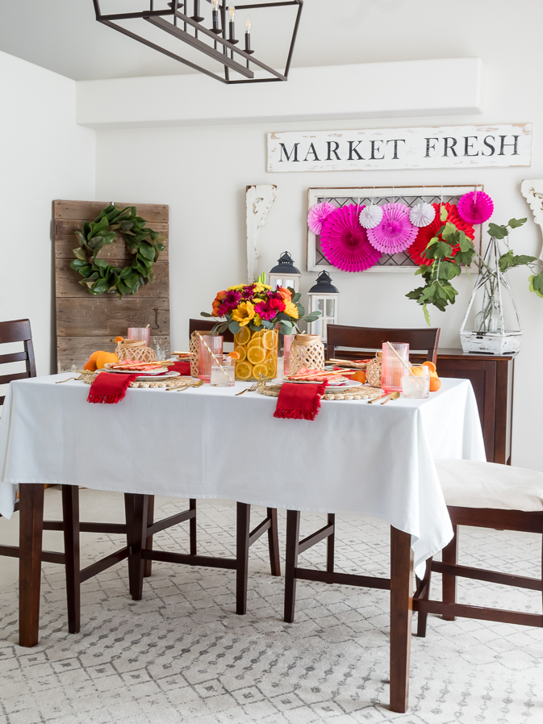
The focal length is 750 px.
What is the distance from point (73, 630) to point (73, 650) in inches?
4.9

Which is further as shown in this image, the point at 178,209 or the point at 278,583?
the point at 178,209

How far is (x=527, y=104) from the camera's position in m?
4.13

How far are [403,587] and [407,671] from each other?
25cm

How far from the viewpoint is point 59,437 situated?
2.44 m

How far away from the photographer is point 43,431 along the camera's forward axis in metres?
2.46

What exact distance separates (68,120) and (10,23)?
0.85m

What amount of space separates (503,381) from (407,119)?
5.35ft

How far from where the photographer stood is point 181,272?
486 centimetres

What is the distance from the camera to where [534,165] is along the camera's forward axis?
4.14m

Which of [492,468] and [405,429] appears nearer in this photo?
[405,429]

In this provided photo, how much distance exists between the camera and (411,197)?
4345 millimetres

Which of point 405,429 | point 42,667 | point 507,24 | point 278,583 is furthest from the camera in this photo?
point 507,24

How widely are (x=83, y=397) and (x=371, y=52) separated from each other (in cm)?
302

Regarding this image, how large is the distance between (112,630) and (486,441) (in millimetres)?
2136

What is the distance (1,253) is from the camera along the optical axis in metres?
4.16

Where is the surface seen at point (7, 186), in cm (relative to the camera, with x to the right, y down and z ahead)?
(-146, -97, 419)

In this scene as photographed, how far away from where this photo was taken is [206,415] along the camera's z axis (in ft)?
7.46

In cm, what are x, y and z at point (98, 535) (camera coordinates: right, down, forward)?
(-87, 87, 377)

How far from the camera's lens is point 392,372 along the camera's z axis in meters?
2.32

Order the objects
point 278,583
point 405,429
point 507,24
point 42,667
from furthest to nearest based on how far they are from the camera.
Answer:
1. point 507,24
2. point 278,583
3. point 42,667
4. point 405,429

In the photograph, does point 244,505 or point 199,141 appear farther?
point 199,141

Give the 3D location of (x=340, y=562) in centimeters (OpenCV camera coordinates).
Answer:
(31, 90, 338)
